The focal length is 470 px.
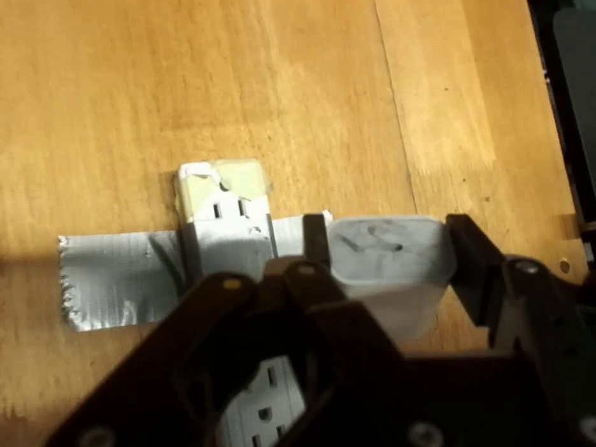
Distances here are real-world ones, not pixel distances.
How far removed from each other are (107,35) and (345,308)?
241mm

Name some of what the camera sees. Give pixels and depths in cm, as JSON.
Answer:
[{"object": "adaptor", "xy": [392, 250], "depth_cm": 15.3}]

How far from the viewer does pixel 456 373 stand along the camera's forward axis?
89mm

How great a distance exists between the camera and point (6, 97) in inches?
9.66

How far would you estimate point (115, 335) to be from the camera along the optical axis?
0.244 m

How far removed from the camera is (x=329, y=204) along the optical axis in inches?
11.67

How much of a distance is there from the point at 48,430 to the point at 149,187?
12.9 centimetres

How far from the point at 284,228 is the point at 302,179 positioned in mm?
34

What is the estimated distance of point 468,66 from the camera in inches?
13.92

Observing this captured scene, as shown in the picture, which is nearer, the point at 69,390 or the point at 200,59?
the point at 69,390

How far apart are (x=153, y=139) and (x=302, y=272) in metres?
0.176

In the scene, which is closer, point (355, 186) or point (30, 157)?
point (30, 157)

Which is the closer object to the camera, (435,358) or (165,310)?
(435,358)

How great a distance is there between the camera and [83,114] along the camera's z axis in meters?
0.256

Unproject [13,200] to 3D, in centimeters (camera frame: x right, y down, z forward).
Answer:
(-14.2, -1.1, 23.9)

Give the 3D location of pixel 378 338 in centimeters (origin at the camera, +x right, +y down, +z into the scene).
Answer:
(1.5, 2.2, 8.7)

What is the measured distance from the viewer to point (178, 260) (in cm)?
25.9

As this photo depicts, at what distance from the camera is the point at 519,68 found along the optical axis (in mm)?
371
